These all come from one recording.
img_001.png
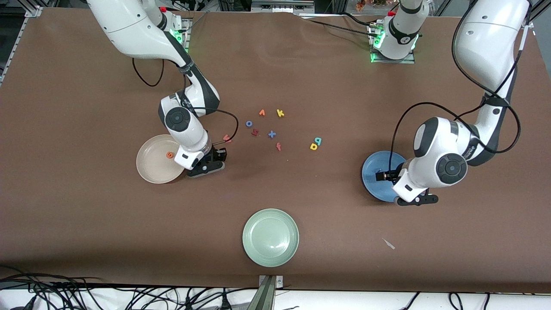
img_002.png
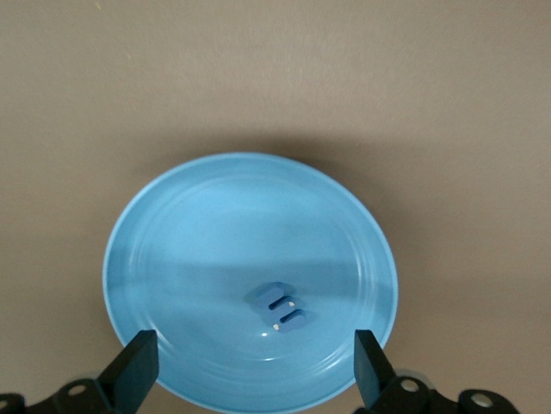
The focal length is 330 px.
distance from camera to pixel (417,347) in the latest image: 0.26 meters.
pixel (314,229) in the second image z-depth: 0.23 meters.
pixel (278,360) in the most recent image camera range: 0.26 meters.
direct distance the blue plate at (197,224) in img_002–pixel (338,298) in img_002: 0.11 meters.
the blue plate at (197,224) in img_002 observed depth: 0.23 meters.
